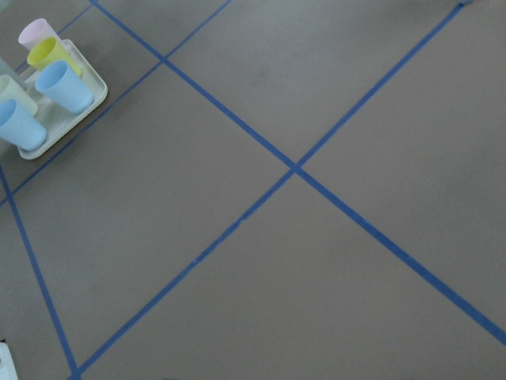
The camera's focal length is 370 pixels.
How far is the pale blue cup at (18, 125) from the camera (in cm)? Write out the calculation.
Actual span ≈ 6.7 cm
Opposite edges: (6, 140), (29, 113)
Span in pixels = √((29 − 6)² + (140 − 113)²) = 35 px
Depth = focal length × actual span ÷ span in pixels = 370 × 6.7 ÷ 35 = 70.8 cm
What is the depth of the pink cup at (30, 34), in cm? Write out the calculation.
Actual span ≈ 7.8 cm
Opposite edges: (18, 37), (54, 30)
Span in pixels = √((54 − 18)² + (37 − 30)²) = 37 px
Depth = focal length × actual span ÷ span in pixels = 370 × 7.8 ÷ 37 = 78.0 cm
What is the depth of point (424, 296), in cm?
37.6
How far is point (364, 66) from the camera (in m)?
0.54
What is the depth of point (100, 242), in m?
0.56
